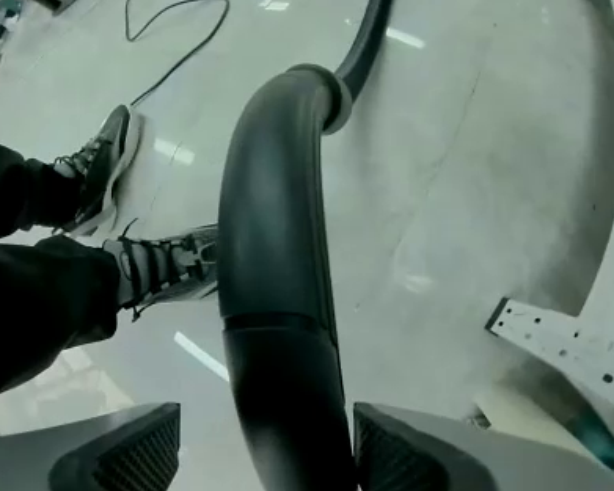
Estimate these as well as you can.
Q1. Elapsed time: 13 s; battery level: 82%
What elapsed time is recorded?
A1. The recorded elapsed time is 13 s.

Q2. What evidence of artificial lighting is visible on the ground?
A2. Bright reflections, seemingly from overhead lights, are visible on the glossy ground.

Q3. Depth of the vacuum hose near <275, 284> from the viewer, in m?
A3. about 0.075 m

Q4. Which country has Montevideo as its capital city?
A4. Montevideo is the capital city of Uruguay.

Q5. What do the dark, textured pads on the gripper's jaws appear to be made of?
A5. The dark, textured pads appear to be made of rubber or a similar material.

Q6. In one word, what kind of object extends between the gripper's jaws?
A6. Tube

